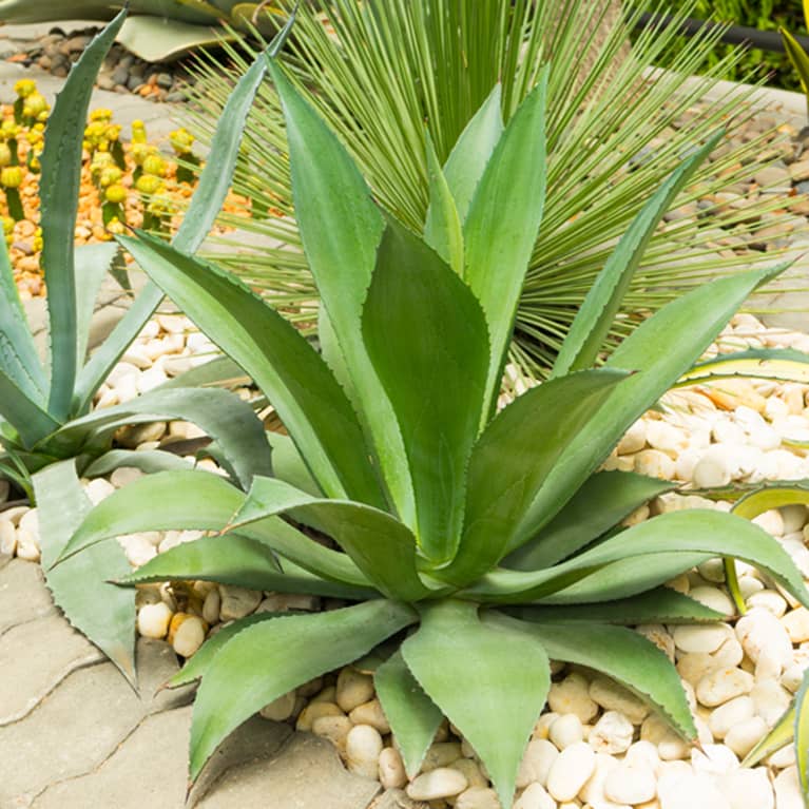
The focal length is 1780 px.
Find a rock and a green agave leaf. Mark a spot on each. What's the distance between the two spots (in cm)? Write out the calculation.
Rock: pixel (437, 785), depth ≈ 165.1 cm
Green agave leaf: pixel (344, 270), depth ≈ 178.6 cm
Difference across the image ≈ 49.7 cm
Depth difference = 178.6 - 165.1 = 13.5 cm
Straight-line distance = sqrt(difference across the image^2 + depth difference^2) = sqrt(49.7^2 + 13.5^2) = 51.5 cm
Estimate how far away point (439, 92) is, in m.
2.296
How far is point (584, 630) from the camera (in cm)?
173.9
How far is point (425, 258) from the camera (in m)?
1.540
